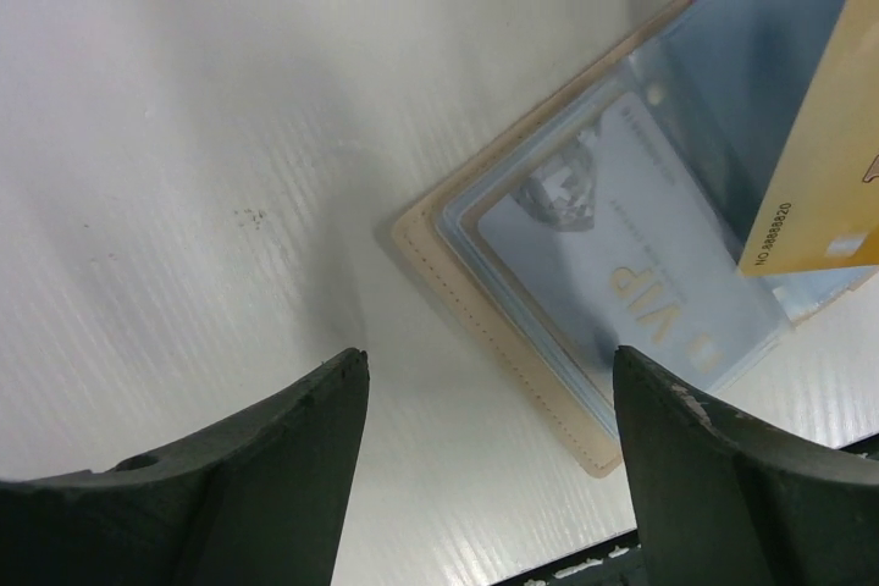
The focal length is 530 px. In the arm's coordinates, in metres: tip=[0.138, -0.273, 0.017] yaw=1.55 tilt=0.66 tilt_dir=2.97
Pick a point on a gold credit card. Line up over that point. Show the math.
Gold credit card: at (877, 188)
Where the gripper would land: (486, 354)
Offset right in the picture ≈ 0.090 m
Offset up in the picture ≈ 0.048 m
Picture right, in the arm's axes = (cos(yaw), sin(yaw)) = (cos(1.55), sin(1.55)) = (0.021, 1.000)
Picture up, in the arm's axes = (-sin(yaw), cos(yaw)) = (-1.000, 0.021)
Move = offset right × picture right + offset up × picture up = 0.090 × (0.021, 1.000) + 0.048 × (-1.000, 0.021) = (-0.046, 0.091) m
Goal = tip + move = (0.138, -0.273) + (-0.046, 0.091) = (0.092, -0.182) m
Distance to move = √((-0.046)² + 0.091²) = 0.102 m
Lined up before the move (within 0.02 m)? 0.102 ≥ 0.02, so no
